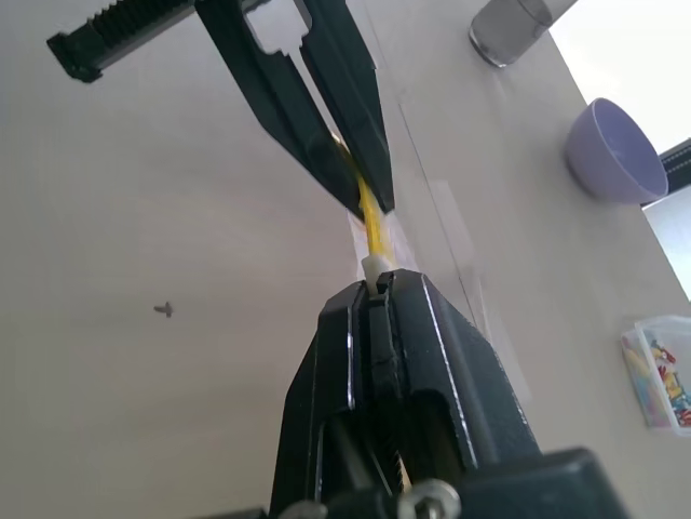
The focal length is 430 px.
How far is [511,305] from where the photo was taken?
1.070 ft

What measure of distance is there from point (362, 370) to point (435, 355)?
12mm

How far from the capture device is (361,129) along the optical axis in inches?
4.65

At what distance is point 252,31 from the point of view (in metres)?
0.109

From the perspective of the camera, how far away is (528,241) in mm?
377

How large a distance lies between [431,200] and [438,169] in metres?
0.037

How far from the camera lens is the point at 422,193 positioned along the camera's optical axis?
312 mm

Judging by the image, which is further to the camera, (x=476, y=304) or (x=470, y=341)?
(x=476, y=304)

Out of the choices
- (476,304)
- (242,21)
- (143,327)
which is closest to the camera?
(242,21)

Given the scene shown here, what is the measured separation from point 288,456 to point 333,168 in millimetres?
81

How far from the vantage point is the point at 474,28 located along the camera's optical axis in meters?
0.475

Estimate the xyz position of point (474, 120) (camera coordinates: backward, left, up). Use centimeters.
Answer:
(-40.4, -12.8, 13.1)

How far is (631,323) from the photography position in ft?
1.442

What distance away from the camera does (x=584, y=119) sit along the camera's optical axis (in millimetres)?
486

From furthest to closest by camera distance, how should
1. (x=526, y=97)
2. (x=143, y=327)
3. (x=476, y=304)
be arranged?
(x=526, y=97) → (x=476, y=304) → (x=143, y=327)

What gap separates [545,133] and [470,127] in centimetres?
15.1

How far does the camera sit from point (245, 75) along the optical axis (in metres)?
0.113

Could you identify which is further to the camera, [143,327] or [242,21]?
[143,327]

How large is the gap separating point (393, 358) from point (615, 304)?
1.514 feet

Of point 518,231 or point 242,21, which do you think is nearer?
point 242,21

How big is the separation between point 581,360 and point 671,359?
12.9 centimetres

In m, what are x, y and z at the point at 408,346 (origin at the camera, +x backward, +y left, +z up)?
(-0.066, -0.011, -0.014)

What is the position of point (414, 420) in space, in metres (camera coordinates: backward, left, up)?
(-0.061, -0.011, -0.023)
